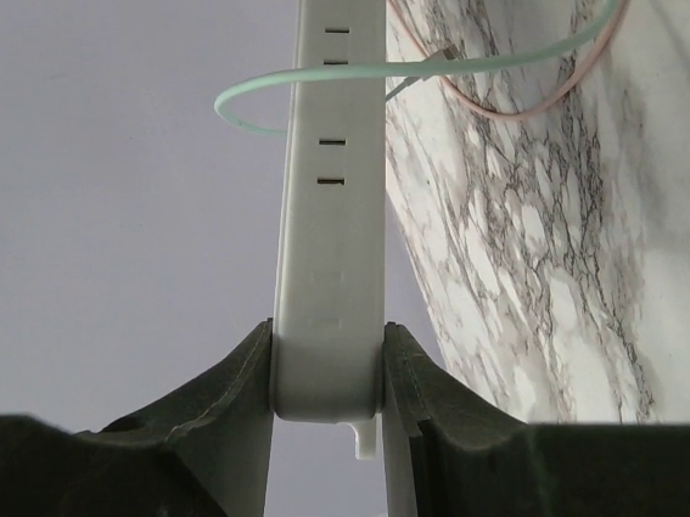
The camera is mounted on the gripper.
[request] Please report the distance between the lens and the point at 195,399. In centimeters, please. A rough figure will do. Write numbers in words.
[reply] nine centimetres
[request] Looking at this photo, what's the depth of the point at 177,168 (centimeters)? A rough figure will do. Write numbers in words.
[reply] fifty-eight centimetres
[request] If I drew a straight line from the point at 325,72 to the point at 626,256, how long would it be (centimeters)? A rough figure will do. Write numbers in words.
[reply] thirteen centimetres
